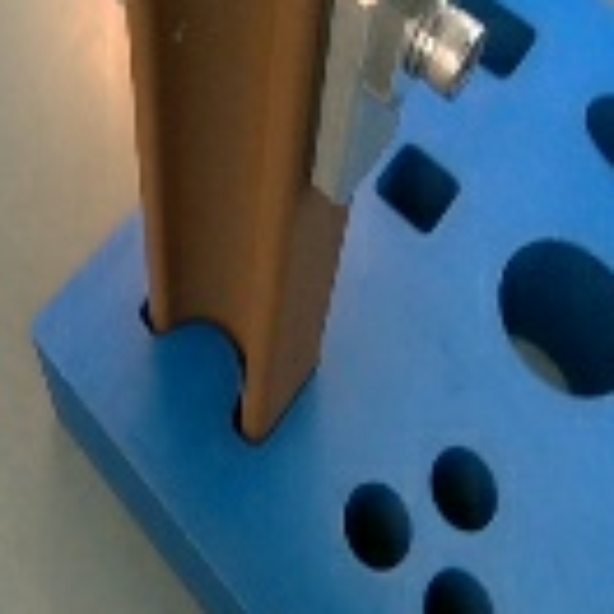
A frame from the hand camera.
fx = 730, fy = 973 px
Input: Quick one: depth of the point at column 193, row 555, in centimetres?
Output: Close to 20.5cm.
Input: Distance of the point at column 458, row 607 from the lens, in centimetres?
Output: Looks like 21.6cm.
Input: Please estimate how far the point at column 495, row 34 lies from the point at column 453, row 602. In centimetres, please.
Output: Straight line: 17.6cm.
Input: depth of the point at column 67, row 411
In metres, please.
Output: I'd estimate 0.238m.
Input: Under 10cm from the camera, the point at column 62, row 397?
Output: no
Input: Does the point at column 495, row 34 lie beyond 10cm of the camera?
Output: yes
